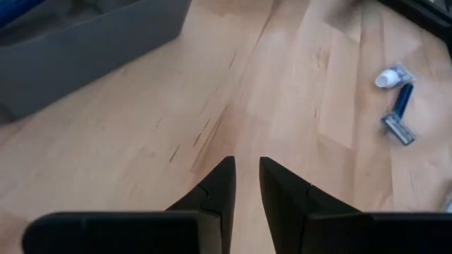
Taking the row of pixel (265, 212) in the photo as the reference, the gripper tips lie above it.
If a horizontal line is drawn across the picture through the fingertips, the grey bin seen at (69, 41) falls above it.
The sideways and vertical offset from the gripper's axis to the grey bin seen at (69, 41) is 9.9 centimeters to the left and 5.8 centimeters up.
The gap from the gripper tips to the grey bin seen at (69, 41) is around 12.1 centimeters.
